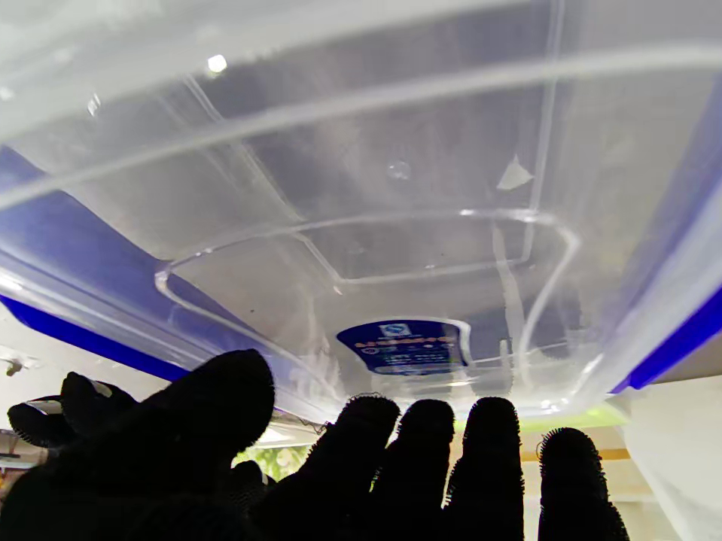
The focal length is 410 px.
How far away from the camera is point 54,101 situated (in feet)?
0.439

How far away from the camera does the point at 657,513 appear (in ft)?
1.201

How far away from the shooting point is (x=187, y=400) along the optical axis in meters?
0.072

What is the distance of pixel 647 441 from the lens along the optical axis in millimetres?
396

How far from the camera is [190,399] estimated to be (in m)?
0.072

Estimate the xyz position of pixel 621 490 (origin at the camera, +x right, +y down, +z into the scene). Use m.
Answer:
(0.263, 0.222, 0.393)

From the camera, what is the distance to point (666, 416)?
398 mm

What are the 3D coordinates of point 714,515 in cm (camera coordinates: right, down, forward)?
(31.1, 21.5, 33.7)

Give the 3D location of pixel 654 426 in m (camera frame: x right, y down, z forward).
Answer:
(0.299, 0.159, 0.400)

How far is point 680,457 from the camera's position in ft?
1.223

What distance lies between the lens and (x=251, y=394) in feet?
0.261

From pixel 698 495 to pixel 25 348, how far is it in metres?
0.619

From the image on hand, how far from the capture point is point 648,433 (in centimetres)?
40.0
